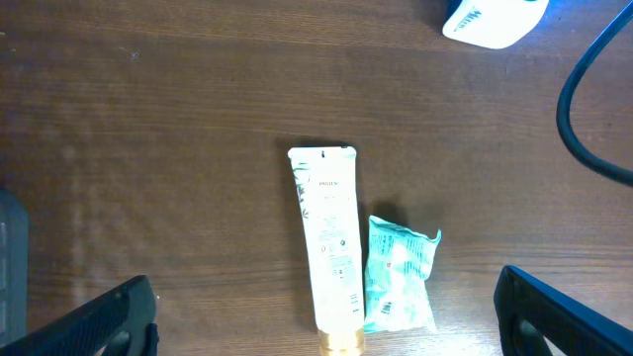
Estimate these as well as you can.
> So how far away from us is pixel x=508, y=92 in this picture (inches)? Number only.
15.5
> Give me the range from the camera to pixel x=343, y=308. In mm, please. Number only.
313
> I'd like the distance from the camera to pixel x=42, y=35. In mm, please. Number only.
324
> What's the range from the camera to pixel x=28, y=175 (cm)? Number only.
31.9
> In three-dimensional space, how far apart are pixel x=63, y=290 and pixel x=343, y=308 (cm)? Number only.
28.2
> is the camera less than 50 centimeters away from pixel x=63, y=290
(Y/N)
Y
